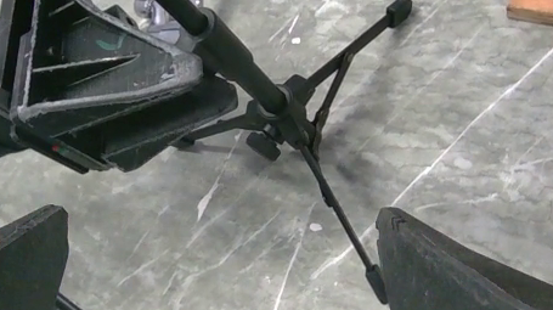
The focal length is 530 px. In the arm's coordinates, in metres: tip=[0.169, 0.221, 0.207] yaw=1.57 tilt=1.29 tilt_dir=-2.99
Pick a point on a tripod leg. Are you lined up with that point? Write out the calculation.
Tripod leg: pixel (331, 198)
Going straight down, the gripper lands at: (385, 294)
Offset right in the image ~ -0.022 m
Offset up in the image ~ 0.056 m
Image right, in the arm's axes = (cos(yaw), sin(yaw)) = (cos(1.57), sin(1.57)) = (0.001, 1.000)
Image up, in the arm's axes = (-sin(yaw), cos(yaw)) = (-1.000, 0.001)
Move = offset right * image right + offset up * image up = -0.022 * (0.001, 1.000) + 0.056 * (-1.000, 0.001) = (-0.056, -0.022) m
Goal = tip + move = (0.169, 0.221) + (-0.056, -0.022) = (0.113, 0.199) m
Distance to move = sqrt((-0.056)**2 + (-0.022)**2) = 0.060 m
Lined up (within 0.02 m)? 0.060 >= 0.02, so no
